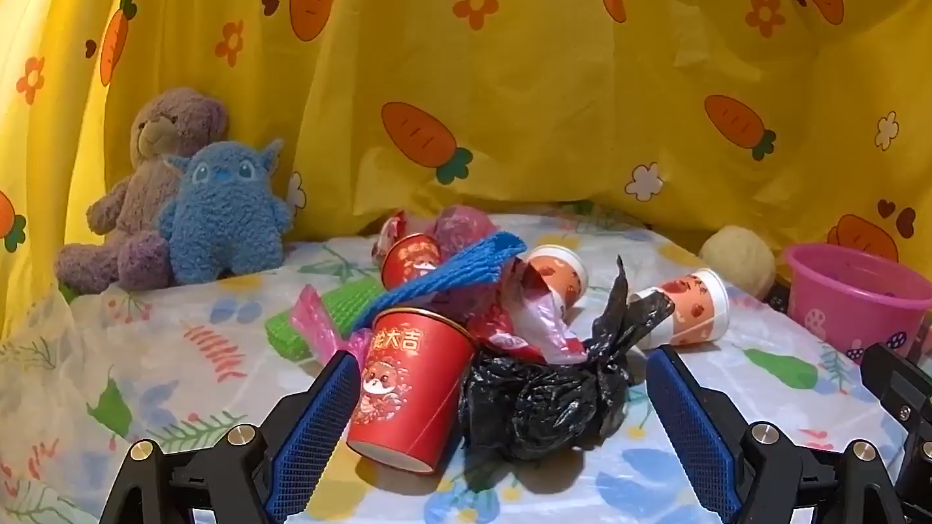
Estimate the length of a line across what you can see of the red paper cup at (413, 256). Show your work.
Physical span ~ 6.6 cm
Endpoints: (380, 271), (438, 245)
Span in the image = sqrt((438 - 380)**2 + (271 - 245)**2) = 64 px
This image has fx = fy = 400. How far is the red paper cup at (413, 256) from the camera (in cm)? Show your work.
Distance from the camera = focal length * physical span / span in the image = 400 * 6.6 / 64 = 41.2 cm
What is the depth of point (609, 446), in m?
0.234
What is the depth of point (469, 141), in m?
0.607
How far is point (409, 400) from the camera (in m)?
0.195
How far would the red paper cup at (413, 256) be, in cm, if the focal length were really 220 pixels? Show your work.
Distance from the camera = focal length * physical span / span in the image = 220 * 6.6 / 64 = 22.7 cm
